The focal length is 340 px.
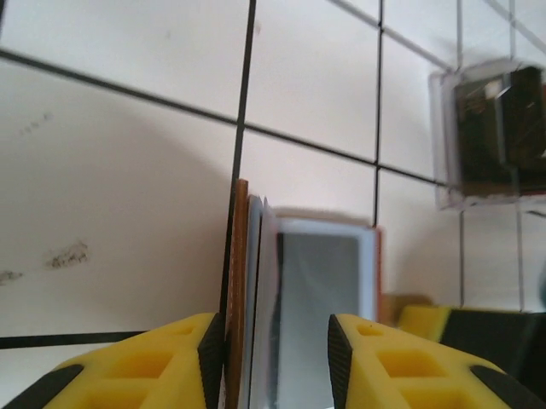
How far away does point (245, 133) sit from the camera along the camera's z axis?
170 mm

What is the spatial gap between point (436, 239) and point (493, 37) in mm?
226

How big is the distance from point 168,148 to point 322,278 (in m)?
0.10

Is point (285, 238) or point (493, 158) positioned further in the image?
point (493, 158)

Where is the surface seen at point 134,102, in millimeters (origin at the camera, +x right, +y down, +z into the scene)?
(-58, -44, 143)

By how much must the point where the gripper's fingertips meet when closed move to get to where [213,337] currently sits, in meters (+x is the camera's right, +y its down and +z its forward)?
(-0.016, -0.001, -0.010)

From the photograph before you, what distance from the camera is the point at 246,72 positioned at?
0.571 feet

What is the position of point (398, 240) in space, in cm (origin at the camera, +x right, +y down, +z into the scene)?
(8.5, 2.3, 22.5)

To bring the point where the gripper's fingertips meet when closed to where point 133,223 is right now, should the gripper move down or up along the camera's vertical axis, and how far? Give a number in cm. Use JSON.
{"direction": "up", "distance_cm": 2.7}

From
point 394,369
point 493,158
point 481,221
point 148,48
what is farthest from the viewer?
point 481,221

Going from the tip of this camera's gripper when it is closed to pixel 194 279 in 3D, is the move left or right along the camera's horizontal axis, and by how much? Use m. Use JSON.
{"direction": "left", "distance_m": 0.036}

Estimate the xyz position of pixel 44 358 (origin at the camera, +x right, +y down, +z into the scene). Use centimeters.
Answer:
(-8.1, 5.4, 11.9)

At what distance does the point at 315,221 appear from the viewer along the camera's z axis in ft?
0.61

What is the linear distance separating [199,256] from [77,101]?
0.08 meters

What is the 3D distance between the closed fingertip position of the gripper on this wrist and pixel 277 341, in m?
0.07

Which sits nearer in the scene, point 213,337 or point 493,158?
point 213,337

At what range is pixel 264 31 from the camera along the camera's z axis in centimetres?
18.2

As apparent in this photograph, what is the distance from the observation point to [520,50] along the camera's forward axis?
35.7 cm

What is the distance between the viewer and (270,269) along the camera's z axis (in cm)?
16.4

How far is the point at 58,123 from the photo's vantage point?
0.418 ft

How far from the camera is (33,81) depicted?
0.408ft

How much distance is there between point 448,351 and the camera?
0.224ft

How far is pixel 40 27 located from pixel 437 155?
0.823 feet

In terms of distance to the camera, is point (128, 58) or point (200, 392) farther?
point (128, 58)

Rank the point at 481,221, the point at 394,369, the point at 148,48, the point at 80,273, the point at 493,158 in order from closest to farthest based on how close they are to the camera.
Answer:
the point at 394,369 → the point at 80,273 → the point at 148,48 → the point at 493,158 → the point at 481,221

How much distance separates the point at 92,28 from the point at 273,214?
0.11 metres

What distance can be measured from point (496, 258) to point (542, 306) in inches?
3.85
